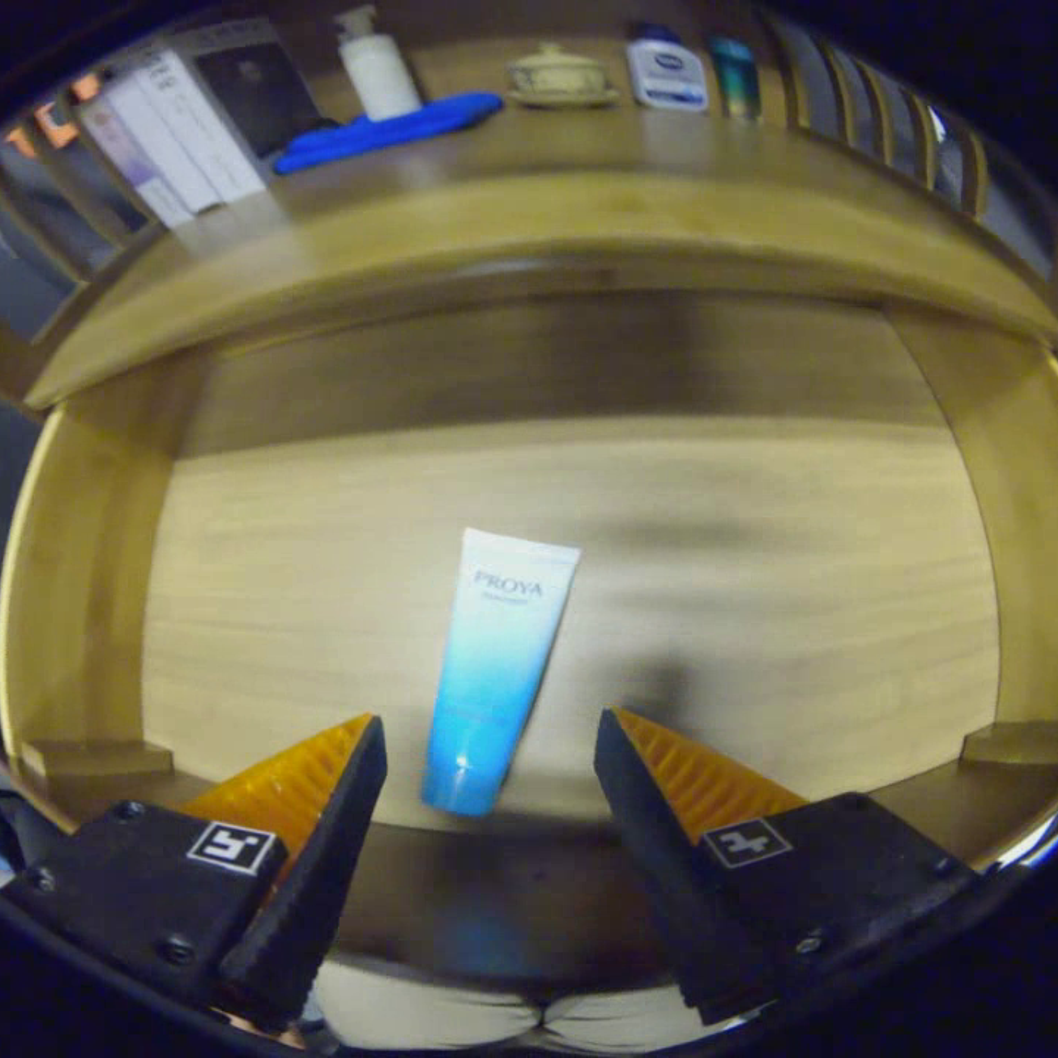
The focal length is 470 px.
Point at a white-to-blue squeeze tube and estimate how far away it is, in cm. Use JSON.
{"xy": [495, 676], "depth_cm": 19.5}
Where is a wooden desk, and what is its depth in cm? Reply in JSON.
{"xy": [598, 206], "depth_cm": 11.4}
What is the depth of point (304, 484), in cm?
24.6
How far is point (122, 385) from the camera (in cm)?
21.1
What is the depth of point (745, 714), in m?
0.172
